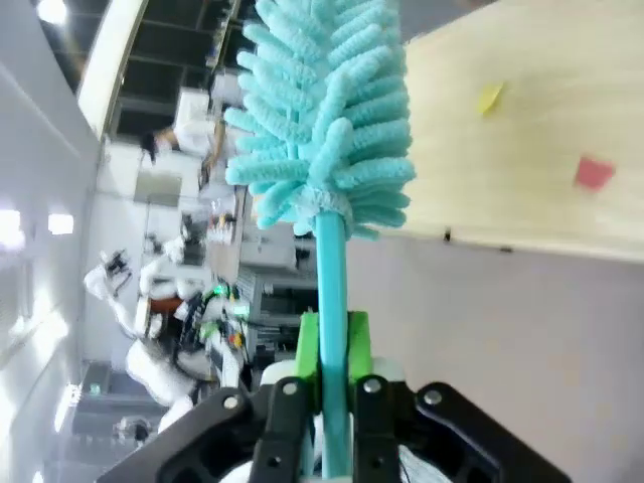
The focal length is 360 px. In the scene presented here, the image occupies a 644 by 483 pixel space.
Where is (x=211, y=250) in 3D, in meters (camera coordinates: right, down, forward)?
(-0.885, 0.014, 2.804)

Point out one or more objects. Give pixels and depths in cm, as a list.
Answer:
- fluffy turquoise duster (327, 121): 11.8 cm

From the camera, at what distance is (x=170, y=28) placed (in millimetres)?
4246

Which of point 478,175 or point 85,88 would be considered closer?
point 478,175

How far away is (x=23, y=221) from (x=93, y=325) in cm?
327.5

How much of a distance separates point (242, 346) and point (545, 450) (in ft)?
6.904

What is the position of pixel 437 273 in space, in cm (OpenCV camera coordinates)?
(24.2, 5.3, 74.0)

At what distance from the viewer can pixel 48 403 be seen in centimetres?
301.2

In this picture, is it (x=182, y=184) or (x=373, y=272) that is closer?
(x=373, y=272)

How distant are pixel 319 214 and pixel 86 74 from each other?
5.419 m

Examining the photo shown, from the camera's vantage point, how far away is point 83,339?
4.967 metres

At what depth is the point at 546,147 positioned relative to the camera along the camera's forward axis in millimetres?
201

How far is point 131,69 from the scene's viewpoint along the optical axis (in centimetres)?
418.2

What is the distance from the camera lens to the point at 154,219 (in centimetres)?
523.0

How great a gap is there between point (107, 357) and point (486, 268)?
6275 millimetres

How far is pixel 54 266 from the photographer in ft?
11.123

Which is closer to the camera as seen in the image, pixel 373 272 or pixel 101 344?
pixel 373 272

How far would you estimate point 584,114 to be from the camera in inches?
6.83
